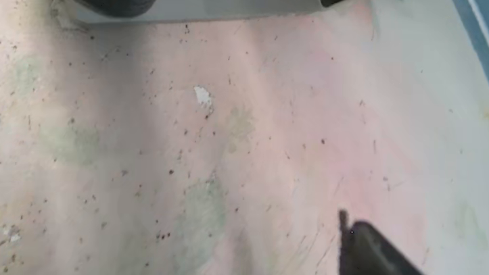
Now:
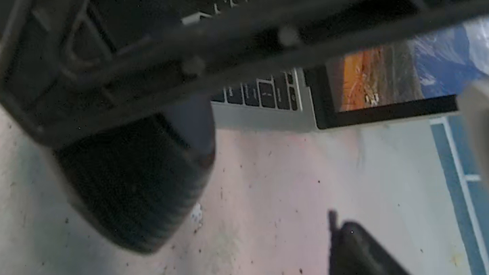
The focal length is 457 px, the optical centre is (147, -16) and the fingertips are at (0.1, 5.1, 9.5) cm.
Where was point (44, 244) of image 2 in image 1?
[54, 144]
